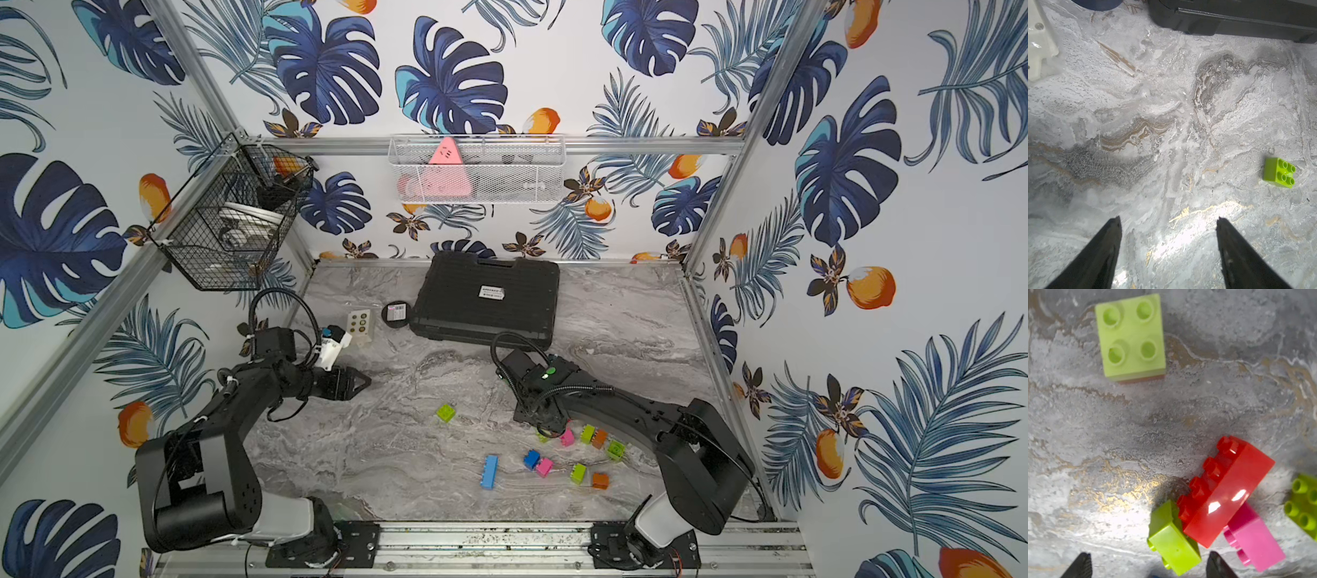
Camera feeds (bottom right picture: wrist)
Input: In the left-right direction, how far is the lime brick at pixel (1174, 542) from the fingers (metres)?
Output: right 0.014 metres
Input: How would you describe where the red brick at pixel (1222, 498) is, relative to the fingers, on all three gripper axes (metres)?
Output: right 0.041 metres, up 0.013 metres, forward 0.030 metres
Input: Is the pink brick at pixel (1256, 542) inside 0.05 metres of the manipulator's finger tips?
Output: nope
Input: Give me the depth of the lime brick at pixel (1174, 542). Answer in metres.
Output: 0.123 metres
